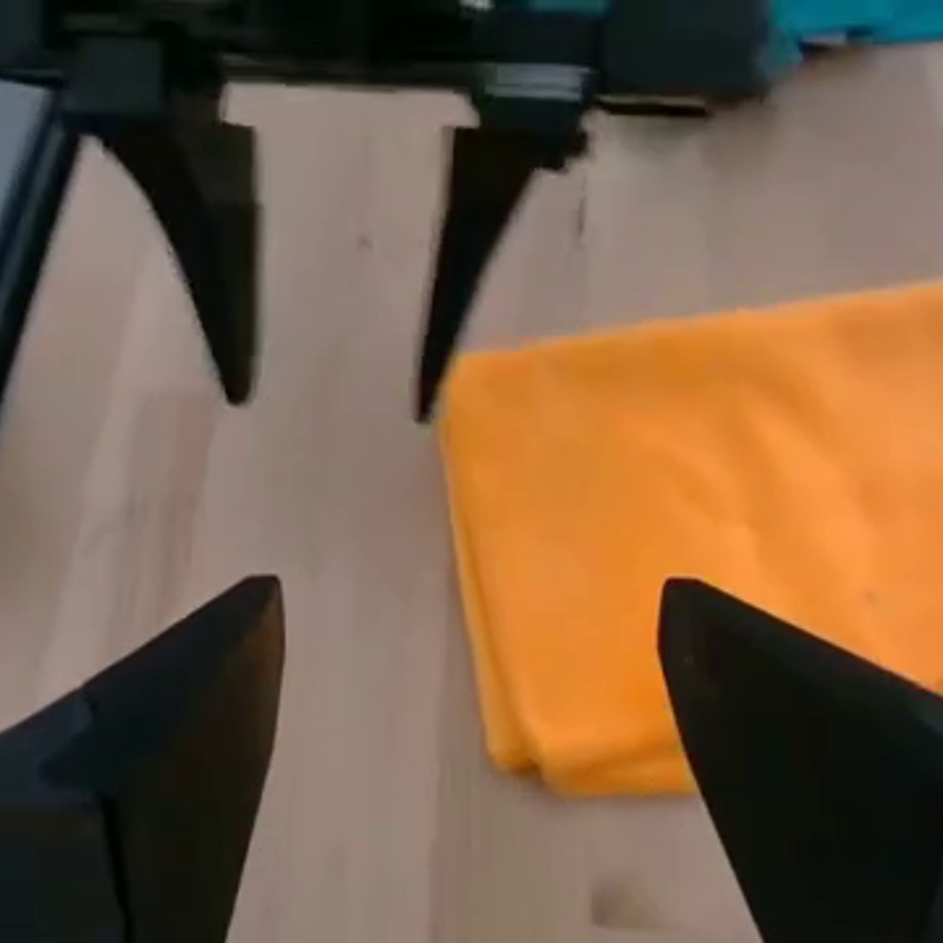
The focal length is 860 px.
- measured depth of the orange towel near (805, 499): 11 inches
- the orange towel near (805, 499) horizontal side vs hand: Right
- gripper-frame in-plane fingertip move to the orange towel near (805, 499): Right: 5 inches; down: 2 inches
